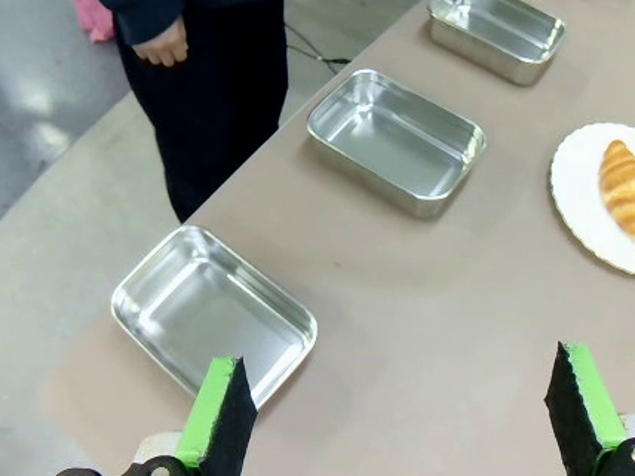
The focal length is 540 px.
- Say someone nudges the white plate near 576,166 straight away from the middle of the picture. Would it slide right or left?
- right
- If the robot shifts sideways to the camera's left, does it go away from or toward the white plate near 576,166?
- away from
